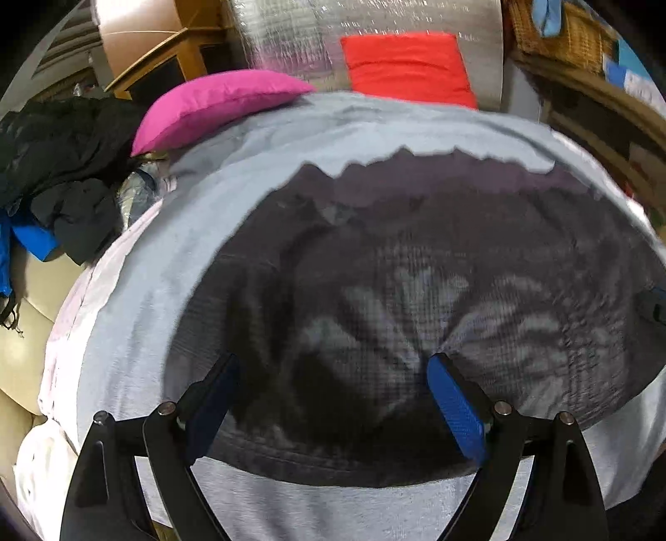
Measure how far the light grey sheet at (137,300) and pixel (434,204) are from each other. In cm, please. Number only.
35.0
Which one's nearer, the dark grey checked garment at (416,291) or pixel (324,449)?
pixel (324,449)
